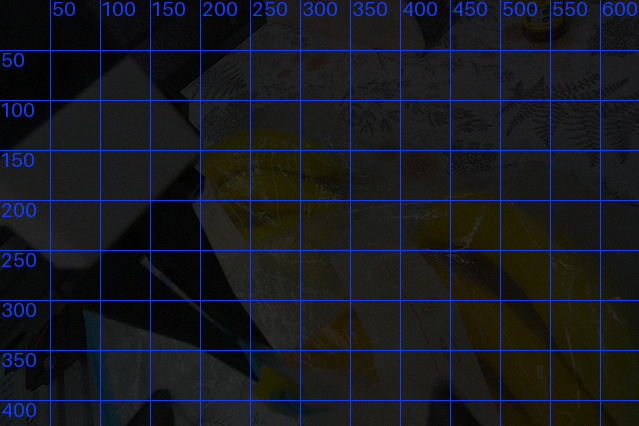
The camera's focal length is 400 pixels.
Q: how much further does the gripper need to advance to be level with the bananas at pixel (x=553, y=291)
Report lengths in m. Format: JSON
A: {"value_m": 0.099}
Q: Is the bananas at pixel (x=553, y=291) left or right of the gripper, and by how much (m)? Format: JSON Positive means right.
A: {"right_m": 0.131}
